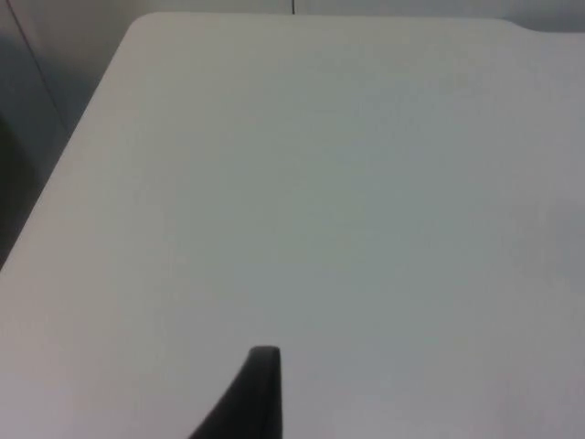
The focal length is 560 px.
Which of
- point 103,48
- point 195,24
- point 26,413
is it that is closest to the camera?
point 26,413

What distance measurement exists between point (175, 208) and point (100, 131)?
0.492ft

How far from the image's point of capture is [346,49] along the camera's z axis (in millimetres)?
693

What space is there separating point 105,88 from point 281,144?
0.231 m

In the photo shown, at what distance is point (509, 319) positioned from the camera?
1.468 ft

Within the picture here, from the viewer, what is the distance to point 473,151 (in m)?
0.572

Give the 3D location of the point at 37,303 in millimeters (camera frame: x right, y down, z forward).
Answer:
(-214, 61, 468)

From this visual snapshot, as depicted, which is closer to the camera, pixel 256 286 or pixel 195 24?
pixel 256 286

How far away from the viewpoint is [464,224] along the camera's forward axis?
511 millimetres

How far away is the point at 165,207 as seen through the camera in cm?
53.5

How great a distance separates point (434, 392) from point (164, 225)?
0.907 ft

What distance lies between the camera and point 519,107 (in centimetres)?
61.2

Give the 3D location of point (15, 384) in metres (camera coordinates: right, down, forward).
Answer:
(-0.209, 0.116, 0.421)

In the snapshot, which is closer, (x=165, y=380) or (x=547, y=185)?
(x=165, y=380)

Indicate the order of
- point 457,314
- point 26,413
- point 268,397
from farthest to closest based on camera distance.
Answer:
point 457,314
point 26,413
point 268,397

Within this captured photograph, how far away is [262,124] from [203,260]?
188 mm

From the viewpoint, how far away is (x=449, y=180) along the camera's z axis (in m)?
0.547

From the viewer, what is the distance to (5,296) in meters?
0.473

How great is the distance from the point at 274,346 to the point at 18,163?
0.772 m

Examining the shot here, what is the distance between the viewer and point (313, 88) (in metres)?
0.647

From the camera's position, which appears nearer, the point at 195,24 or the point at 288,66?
the point at 288,66

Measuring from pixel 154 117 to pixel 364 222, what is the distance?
0.886 ft

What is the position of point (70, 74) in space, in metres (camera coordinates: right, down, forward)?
(-0.344, -0.237, 0.865)
